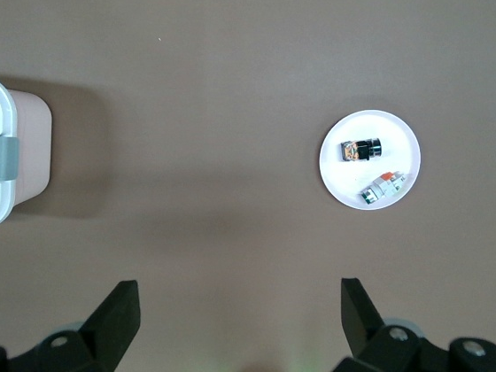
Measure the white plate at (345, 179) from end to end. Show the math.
Real size ≈ 18.5 cm
Endpoints: (320, 159), (420, 159)
Apparent size = 420 - 320 = 100 px
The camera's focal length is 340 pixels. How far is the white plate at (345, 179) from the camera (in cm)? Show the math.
Depth = focal length * real size / apparent size = 340 * 18.5 / 100 = 62.9 cm
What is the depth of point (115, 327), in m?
0.125
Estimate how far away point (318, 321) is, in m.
0.686
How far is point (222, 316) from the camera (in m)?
0.689
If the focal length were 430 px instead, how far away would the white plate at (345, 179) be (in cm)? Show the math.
Depth = focal length * real size / apparent size = 430 * 18.5 / 100 = 79.5 cm
